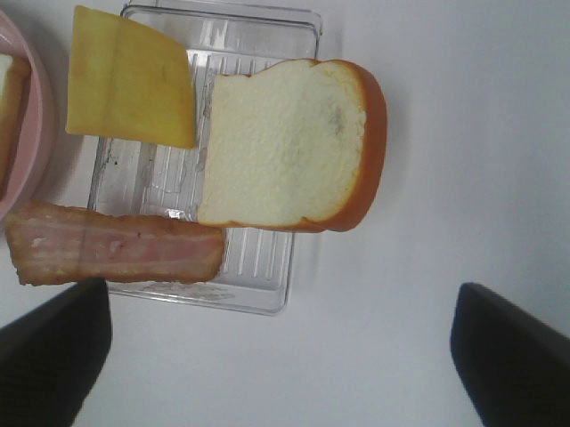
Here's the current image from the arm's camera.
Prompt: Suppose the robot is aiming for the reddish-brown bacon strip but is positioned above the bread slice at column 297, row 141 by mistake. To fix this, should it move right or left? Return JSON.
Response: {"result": "left"}

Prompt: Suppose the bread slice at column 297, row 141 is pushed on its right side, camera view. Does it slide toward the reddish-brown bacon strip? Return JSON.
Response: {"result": "yes"}

